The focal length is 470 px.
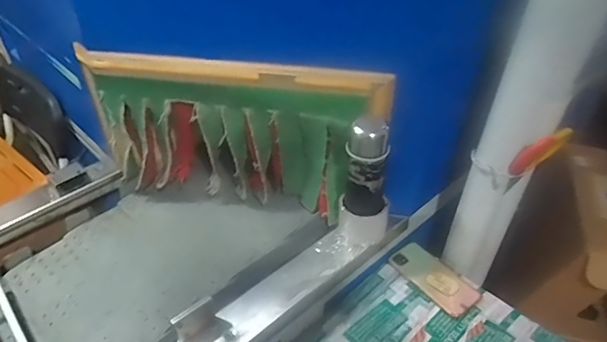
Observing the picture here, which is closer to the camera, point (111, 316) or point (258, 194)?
point (111, 316)

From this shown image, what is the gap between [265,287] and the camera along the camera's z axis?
0.776 metres

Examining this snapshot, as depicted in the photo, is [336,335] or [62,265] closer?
[336,335]

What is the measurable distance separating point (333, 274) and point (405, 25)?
1.381 feet

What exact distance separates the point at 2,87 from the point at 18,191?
37.2 cm

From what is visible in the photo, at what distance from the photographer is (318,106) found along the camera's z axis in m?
0.802

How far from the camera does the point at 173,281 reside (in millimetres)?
842

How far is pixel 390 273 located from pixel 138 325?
0.460 metres

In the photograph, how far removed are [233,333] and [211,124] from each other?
375 mm

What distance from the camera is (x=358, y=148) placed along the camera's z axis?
735 millimetres

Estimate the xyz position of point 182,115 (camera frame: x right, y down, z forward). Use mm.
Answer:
(-225, -103, 871)

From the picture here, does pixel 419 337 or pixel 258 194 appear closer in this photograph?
pixel 419 337

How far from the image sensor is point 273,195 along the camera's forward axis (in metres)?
0.979

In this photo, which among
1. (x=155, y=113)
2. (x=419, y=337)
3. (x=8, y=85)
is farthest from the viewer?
(x=8, y=85)

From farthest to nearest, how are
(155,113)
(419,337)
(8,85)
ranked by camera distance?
1. (8,85)
2. (155,113)
3. (419,337)

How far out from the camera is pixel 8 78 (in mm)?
1312

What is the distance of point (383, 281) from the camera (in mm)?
872

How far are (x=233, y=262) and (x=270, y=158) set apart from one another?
206 millimetres

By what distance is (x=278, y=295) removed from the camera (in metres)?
0.758

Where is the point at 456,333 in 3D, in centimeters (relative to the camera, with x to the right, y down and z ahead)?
(25.7, 27.2, 78.9)

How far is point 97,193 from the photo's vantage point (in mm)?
1020

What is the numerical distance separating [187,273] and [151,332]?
121mm

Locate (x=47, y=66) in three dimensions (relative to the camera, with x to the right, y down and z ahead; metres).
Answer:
(-0.628, -0.255, 1.144)
